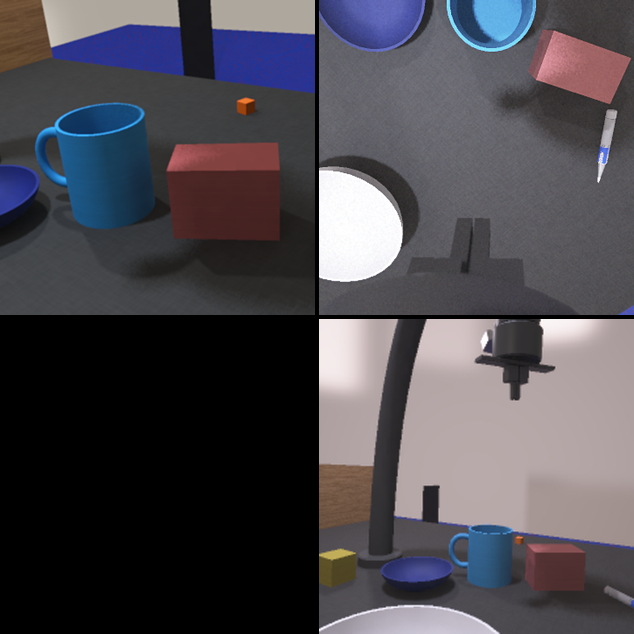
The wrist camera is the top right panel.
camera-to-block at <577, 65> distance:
33.8 cm
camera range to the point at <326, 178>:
45.5 cm
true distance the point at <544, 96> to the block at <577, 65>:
8.4 cm
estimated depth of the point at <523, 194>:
47.5 cm
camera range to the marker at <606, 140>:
42.6 cm
